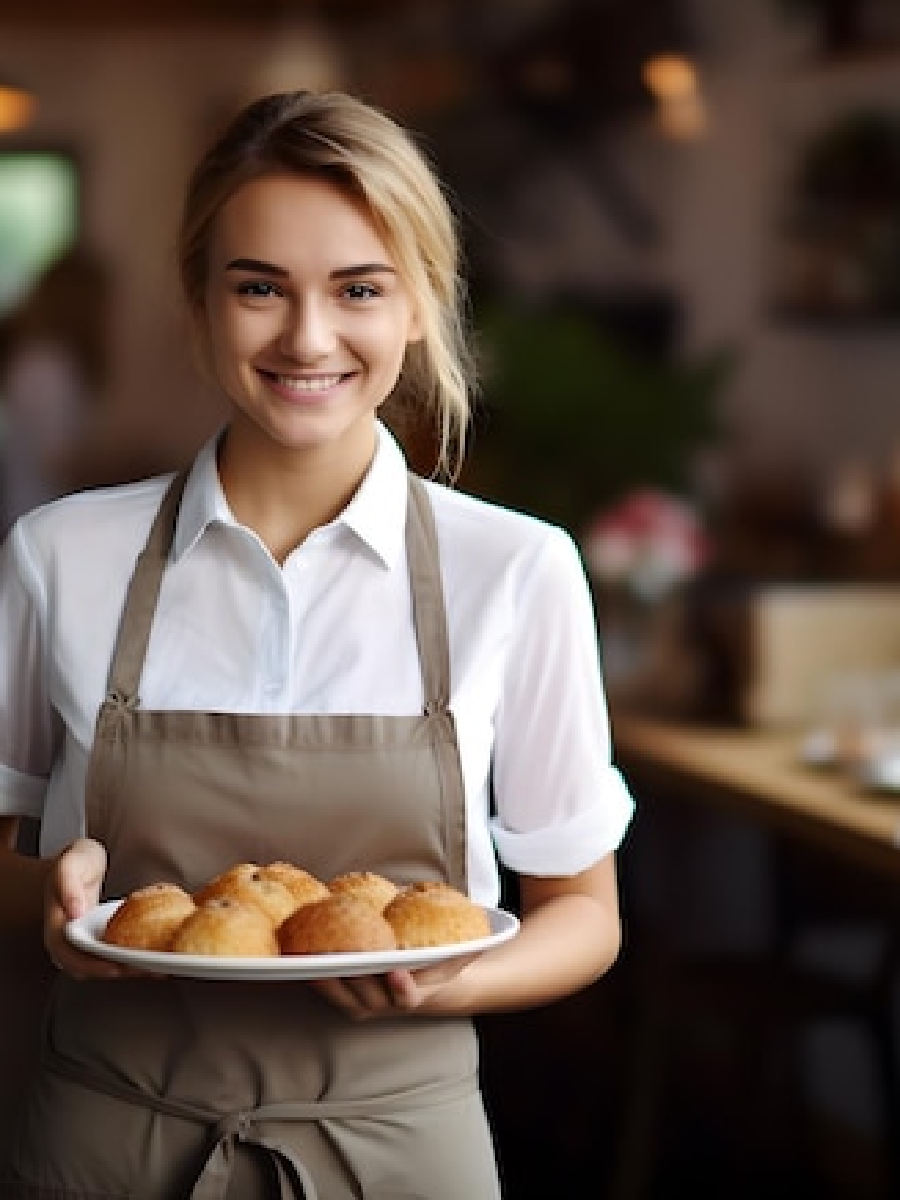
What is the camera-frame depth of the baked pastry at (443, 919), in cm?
170.6
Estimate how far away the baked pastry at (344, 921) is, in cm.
167.0
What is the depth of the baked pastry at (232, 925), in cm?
165.5
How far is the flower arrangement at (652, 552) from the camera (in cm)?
425.4
